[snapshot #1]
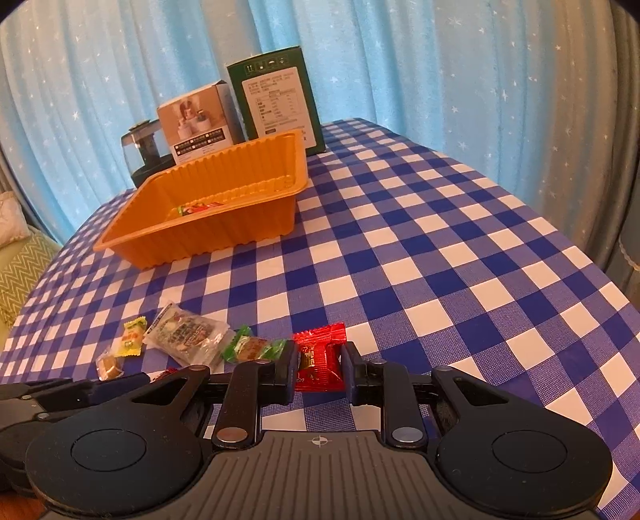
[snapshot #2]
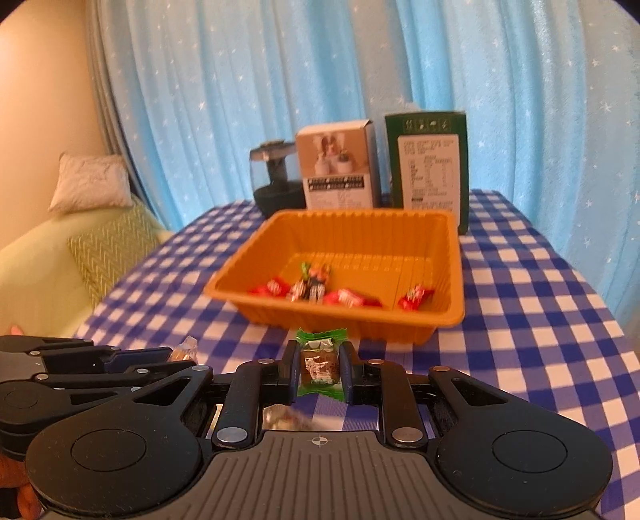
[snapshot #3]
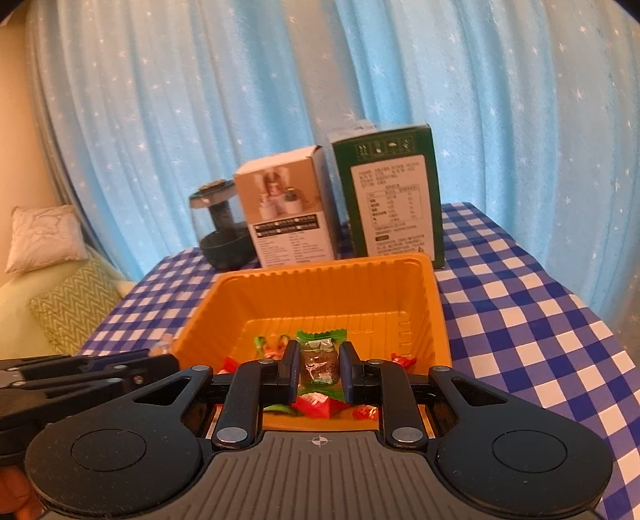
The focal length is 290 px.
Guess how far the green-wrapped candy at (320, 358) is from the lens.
Depth: 0.132 m.
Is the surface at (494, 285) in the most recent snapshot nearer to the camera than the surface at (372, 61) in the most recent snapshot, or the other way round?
Pretty sure it's the surface at (494, 285) in the most recent snapshot.
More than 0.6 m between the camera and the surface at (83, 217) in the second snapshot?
yep
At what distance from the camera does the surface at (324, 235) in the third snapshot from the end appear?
The camera is 0.314 m from the surface at (324, 235) in the third snapshot from the end.
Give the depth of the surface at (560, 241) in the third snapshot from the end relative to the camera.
The depth is 0.224 m.
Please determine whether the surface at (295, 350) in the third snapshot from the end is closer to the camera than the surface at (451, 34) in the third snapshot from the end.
yep
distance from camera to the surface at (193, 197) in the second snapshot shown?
1.249 m from the camera.
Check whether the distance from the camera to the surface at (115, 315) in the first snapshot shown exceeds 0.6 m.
nope
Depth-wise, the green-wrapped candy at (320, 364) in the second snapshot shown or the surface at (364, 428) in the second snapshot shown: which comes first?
The green-wrapped candy at (320, 364) in the second snapshot shown.
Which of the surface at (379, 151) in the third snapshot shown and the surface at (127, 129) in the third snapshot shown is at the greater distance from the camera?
I'd go with the surface at (127, 129) in the third snapshot shown.
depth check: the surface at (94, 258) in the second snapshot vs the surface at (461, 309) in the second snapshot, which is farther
The more distant is the surface at (94, 258) in the second snapshot.
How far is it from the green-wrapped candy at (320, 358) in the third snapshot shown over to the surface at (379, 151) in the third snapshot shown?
It comes to 0.287 m.
